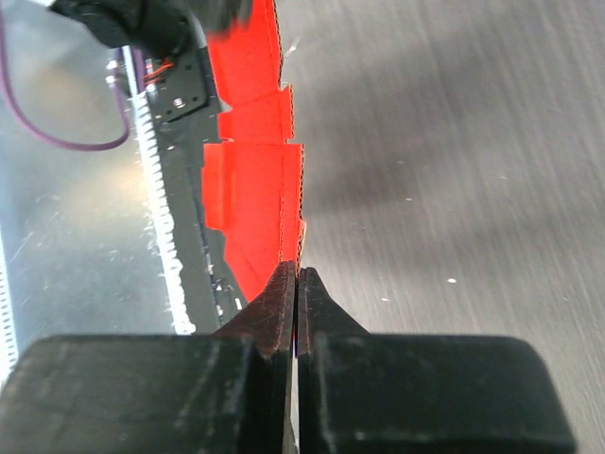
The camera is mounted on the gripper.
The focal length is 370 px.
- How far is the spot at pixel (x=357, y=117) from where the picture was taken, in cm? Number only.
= 35.5
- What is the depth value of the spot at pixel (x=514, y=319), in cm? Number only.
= 30.1
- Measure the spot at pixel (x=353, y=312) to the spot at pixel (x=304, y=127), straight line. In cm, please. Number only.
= 19.1
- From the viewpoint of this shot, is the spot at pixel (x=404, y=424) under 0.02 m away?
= Nope.
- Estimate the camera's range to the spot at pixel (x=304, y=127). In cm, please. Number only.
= 37.8
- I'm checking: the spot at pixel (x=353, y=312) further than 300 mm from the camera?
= Yep.
